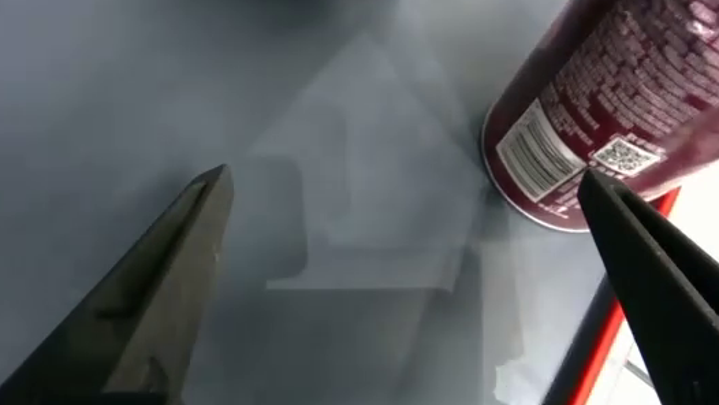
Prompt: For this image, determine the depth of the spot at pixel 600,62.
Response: Approximately 10.3 centimeters.

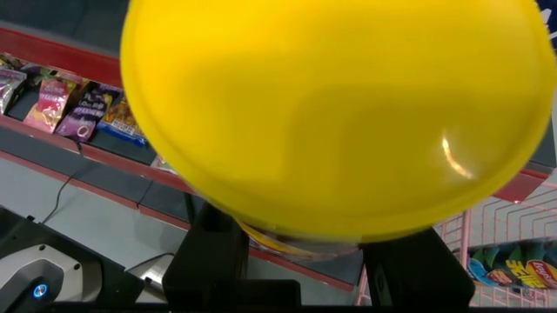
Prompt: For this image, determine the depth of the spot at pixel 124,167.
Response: Approximately 78.9 centimeters.

